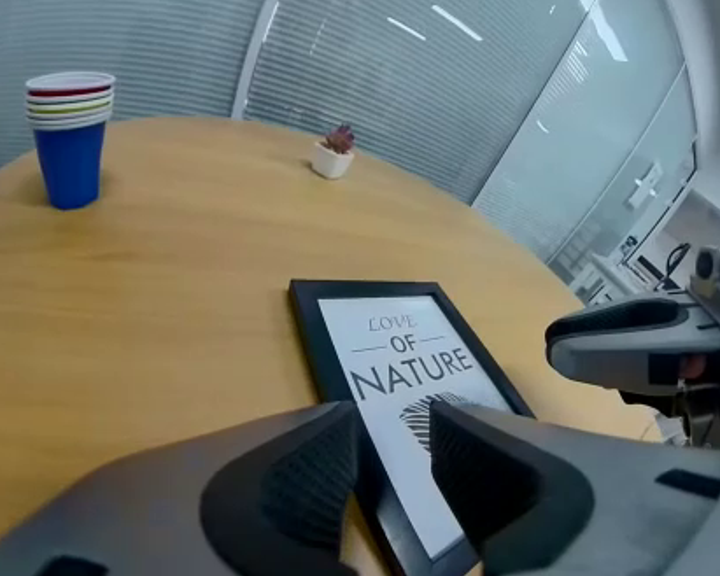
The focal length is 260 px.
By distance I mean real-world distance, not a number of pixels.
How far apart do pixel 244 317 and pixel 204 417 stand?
0.229 feet

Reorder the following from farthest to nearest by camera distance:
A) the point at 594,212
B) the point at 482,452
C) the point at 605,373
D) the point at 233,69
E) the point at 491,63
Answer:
the point at 594,212 → the point at 491,63 → the point at 233,69 → the point at 605,373 → the point at 482,452

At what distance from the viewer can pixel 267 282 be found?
20.5 centimetres

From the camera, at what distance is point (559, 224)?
1524 mm

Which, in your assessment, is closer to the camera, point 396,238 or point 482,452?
point 482,452

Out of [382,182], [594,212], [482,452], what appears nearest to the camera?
[482,452]

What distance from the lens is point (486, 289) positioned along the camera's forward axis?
1.090ft

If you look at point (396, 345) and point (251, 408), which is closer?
point (251, 408)

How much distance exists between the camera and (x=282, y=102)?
0.76 meters

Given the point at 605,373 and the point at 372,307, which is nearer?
the point at 605,373

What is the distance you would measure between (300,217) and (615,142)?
81.00 inches

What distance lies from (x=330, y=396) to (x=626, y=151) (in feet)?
7.66

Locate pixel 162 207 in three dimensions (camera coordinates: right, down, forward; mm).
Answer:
(-190, -73, 220)

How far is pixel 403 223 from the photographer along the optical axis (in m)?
0.40

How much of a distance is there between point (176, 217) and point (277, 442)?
233 mm

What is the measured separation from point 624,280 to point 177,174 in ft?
6.33

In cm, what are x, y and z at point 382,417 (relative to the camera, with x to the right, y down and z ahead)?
(1.2, 7.6, 14.6)

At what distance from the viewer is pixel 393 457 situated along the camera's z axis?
12.9 centimetres

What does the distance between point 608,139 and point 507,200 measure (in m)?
0.87

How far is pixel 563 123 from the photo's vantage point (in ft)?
3.16

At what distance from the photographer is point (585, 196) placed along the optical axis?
4.528 feet

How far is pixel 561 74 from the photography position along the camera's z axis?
77.6 cm

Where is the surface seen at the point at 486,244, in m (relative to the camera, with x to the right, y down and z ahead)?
(0.253, -0.088, 0.489)
